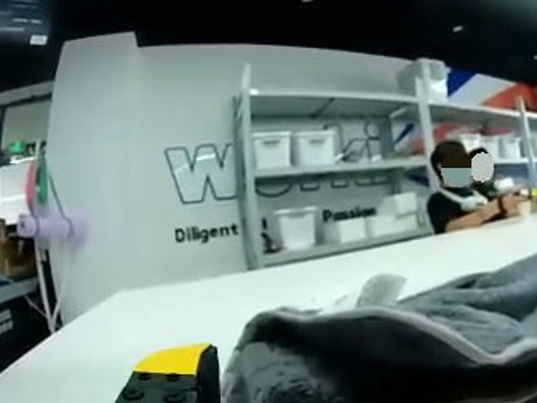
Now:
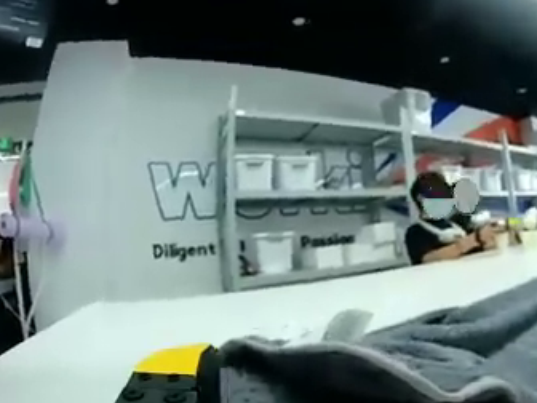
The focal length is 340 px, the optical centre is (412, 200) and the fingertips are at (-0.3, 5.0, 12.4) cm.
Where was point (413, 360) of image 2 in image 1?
[452, 322]
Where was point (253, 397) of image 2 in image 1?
[287, 370]
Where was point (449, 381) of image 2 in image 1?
[490, 343]
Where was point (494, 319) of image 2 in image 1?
[524, 282]
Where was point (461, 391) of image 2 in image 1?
[503, 352]
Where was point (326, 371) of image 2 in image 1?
[362, 339]
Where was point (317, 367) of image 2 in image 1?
[352, 334]
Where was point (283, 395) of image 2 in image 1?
[317, 367]
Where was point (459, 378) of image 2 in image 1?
[499, 339]
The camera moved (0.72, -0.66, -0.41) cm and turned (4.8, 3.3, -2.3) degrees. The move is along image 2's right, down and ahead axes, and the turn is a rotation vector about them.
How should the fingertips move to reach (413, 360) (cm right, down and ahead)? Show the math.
In image 1: (452, 322)
Lens distortion: too large to triangulate
Depth by eye ≈ 15.0 cm
Right of the camera ≈ 0.1 cm
Down from the camera ≈ 7.6 cm
Offset = (right, down, depth) − fingertips = (0.1, 7.6, 15.0) − (-0.3, 5.0, 12.4) = (0.4, 2.6, 2.6) cm
If I closed now, would that point be between the fingertips? no
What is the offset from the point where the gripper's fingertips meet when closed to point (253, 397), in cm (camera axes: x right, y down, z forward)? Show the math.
In image 1: (287, 370)
Lens distortion: too large to triangulate
Depth by eye ≈ 14.3 cm
Right of the camera ≈ -8.4 cm
Down from the camera ≈ 10.4 cm
Offset = (right, down, depth) − fingertips = (-8.4, 10.4, 14.3) − (-0.3, 5.0, 12.4) = (-8.1, 5.4, 1.9) cm
If I closed now, would that point be between the fingertips? no
